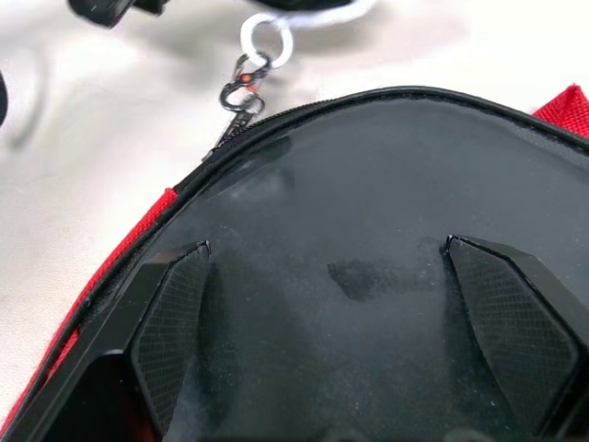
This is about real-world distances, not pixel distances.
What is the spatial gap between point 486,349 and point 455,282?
0.02 m

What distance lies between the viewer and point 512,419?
0.271ft

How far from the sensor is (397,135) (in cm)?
12.0

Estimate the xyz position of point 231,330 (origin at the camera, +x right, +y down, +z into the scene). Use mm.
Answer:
(-15, 29, 96)

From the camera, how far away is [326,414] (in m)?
0.09

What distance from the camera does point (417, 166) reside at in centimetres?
11.5

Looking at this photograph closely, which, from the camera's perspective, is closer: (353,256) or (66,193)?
(353,256)

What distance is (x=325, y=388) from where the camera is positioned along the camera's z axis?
0.09m

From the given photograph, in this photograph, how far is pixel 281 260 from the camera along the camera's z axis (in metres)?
0.10

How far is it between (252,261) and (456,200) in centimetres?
6.4

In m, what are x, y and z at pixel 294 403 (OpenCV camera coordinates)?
(0.001, 0.044, 0.087)

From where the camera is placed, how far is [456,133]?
119 mm

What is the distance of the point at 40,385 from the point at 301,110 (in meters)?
0.11

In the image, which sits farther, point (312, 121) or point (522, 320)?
point (312, 121)

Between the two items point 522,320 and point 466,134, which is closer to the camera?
point 522,320

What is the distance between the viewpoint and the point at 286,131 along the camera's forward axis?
0.403ft

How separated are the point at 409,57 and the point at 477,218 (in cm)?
8.3

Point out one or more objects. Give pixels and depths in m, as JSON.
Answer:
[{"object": "case", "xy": [368, 184], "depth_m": 0.114}]
